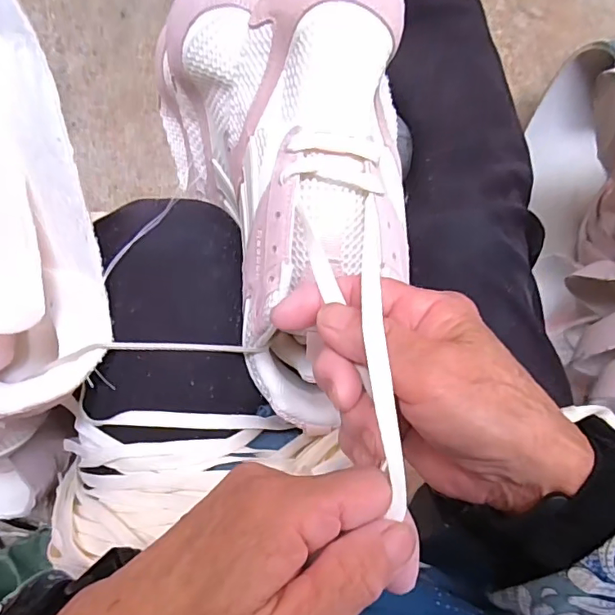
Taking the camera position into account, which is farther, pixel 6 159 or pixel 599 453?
pixel 6 159

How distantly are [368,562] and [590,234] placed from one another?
58.6 cm

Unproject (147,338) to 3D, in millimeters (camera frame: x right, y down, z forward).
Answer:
(-90, 19, 284)

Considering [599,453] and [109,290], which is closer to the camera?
[599,453]

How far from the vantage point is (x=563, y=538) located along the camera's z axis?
0.585ft

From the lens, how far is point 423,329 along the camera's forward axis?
20.9 centimetres

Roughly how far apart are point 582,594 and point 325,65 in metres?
0.25

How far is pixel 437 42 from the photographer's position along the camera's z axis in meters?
0.47

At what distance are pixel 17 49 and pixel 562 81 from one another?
55.8 cm

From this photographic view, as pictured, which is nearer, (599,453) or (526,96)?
(599,453)

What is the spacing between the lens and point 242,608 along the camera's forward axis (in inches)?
5.19

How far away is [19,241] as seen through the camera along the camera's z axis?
11.63 inches

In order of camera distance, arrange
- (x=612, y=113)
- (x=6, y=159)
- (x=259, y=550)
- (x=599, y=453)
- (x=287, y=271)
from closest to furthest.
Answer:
1. (x=259, y=550)
2. (x=599, y=453)
3. (x=287, y=271)
4. (x=6, y=159)
5. (x=612, y=113)

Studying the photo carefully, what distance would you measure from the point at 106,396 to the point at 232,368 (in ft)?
0.24

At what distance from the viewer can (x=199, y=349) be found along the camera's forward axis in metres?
0.29

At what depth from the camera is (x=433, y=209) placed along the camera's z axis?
12.40 inches

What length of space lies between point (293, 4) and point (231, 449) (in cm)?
22.8

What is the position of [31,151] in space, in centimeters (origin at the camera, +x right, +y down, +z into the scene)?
(-14.6, -7.9, 28.0)

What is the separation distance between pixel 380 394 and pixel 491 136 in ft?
0.88

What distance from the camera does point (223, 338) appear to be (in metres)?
0.29

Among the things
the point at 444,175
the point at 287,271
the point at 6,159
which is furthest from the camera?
the point at 444,175

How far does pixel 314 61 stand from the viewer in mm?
260

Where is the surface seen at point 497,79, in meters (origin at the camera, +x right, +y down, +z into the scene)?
(0.158, -0.185, 0.457)
